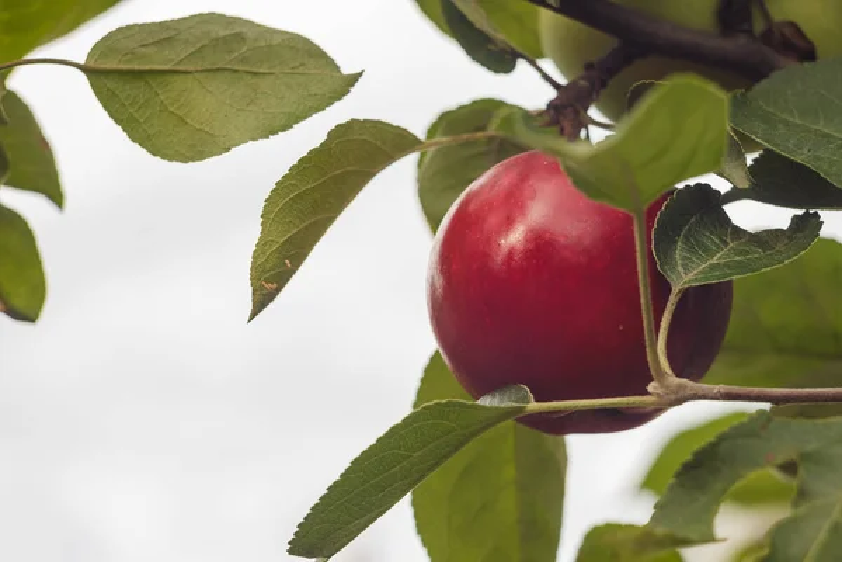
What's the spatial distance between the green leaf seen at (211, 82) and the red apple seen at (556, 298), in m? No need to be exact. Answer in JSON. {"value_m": 0.10}
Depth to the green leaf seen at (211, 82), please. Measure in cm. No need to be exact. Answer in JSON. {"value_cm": 44}
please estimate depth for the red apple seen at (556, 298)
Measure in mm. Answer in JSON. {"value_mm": 415}
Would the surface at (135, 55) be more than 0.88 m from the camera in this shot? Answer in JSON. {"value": false}
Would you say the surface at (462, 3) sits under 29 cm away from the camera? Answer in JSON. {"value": false}
